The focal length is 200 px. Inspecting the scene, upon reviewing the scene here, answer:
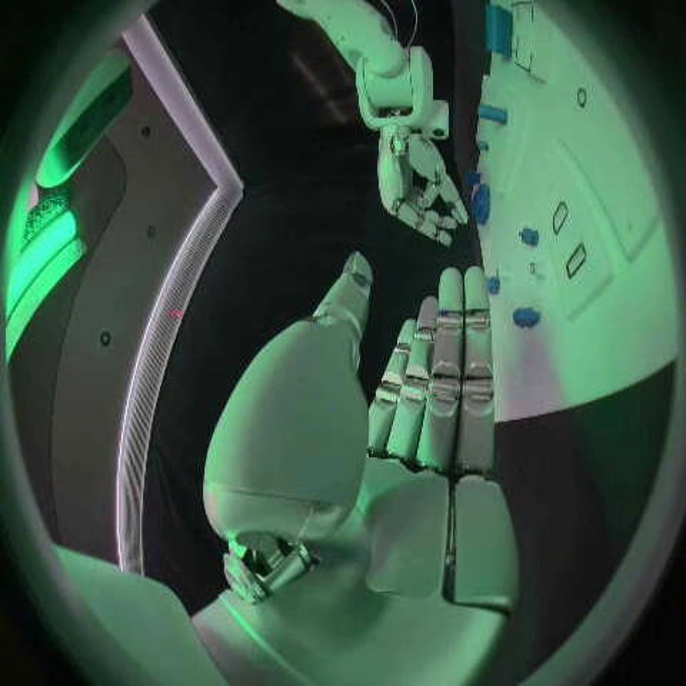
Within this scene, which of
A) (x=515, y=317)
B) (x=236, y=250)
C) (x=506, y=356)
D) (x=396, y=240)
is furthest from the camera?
(x=236, y=250)

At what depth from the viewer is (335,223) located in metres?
1.010

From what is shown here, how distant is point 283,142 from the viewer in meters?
1.118

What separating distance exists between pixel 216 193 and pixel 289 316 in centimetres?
132.7

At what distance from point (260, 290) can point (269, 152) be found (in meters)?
1.004

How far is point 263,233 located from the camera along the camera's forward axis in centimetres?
116.3

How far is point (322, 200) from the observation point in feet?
3.597

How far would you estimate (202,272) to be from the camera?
1.255m

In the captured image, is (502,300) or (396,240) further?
(396,240)

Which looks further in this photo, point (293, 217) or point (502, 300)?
point (293, 217)

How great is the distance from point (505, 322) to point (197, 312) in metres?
1.591

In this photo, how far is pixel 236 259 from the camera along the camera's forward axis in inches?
46.14

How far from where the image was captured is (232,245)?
123.7 cm

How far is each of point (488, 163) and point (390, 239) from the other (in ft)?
2.250

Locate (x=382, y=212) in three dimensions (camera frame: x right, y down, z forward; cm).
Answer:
(17.7, -56.2, 94.5)

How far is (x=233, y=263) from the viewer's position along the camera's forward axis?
1.166m

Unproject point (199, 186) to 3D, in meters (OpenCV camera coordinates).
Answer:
(-1.270, -1.079, 1.170)

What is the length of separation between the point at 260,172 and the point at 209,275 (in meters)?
0.826

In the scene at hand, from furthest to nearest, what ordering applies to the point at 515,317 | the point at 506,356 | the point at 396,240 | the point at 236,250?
the point at 236,250 → the point at 396,240 → the point at 506,356 → the point at 515,317

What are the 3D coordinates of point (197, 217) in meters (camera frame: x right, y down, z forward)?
(-1.228, -0.829, 1.191)

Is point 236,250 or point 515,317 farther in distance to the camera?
point 236,250

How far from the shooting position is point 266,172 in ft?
4.342

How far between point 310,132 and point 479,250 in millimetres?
1314
